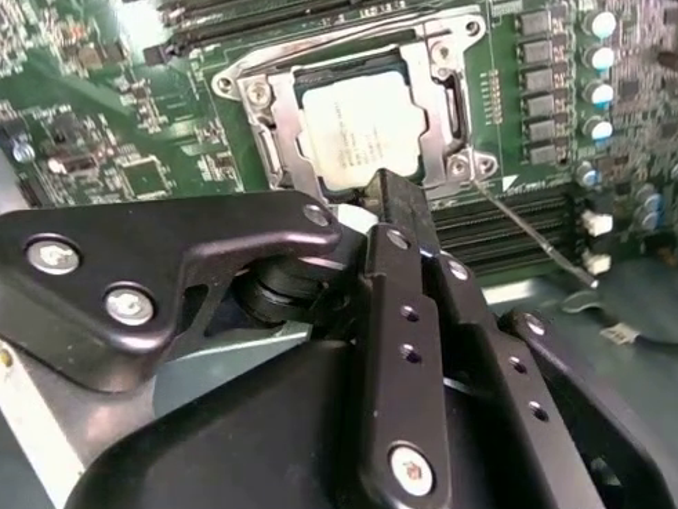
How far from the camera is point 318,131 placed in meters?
0.208

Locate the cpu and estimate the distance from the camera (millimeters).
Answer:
(356, 134), 209 millimeters

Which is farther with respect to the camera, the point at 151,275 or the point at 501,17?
the point at 501,17

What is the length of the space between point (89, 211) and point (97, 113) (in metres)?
0.150

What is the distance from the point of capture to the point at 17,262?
69 mm

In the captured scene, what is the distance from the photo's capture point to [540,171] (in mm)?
227

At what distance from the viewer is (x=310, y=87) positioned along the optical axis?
0.201 metres

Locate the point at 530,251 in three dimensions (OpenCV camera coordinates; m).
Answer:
(0.087, -0.001, 0.247)

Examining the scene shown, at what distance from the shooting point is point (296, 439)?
0.225ft

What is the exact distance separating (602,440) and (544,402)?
20 millimetres

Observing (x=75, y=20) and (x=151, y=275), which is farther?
(x=75, y=20)

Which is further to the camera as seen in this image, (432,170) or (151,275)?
(432,170)

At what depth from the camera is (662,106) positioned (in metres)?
0.212

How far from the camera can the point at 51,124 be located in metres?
0.215

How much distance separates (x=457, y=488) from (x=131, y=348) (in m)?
0.045

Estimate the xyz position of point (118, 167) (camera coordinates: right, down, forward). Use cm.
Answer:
(-9.0, -3.6, 22.5)

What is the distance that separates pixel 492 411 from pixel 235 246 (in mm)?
49

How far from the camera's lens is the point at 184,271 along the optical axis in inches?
3.27
